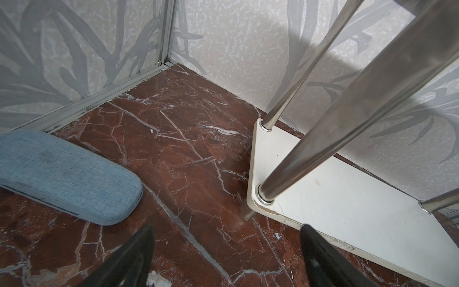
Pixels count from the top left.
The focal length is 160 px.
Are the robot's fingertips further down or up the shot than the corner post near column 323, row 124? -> Down
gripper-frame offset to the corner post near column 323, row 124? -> 8.9 centimeters to the right, 3.5 centimeters up, 7.8 centimeters forward
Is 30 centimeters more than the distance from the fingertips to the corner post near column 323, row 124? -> Yes
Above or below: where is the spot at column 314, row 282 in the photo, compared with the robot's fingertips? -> Below
